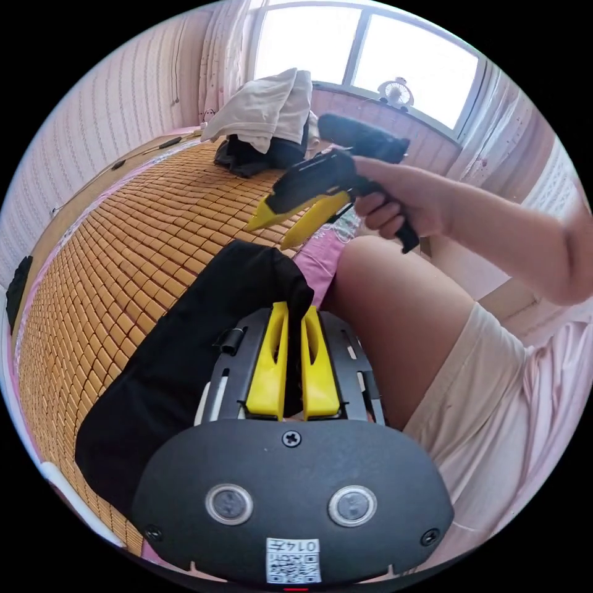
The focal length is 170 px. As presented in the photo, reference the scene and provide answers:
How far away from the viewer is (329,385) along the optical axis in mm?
68

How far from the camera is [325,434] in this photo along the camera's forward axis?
1.80 inches

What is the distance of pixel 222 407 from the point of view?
5.7cm

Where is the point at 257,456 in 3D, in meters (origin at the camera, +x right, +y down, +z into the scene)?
(-0.013, 0.046, 0.039)

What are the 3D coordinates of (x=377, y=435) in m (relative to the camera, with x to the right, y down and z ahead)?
(0.026, 0.044, 0.044)

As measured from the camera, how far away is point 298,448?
0.042 meters

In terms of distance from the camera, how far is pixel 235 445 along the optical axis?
4.1cm

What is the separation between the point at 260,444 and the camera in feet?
0.139

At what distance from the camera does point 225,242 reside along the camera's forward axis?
308 mm

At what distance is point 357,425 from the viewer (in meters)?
0.048

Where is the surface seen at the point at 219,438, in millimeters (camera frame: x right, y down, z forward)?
(-26, 44, 42)

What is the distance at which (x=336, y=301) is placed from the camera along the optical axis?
10.26 inches
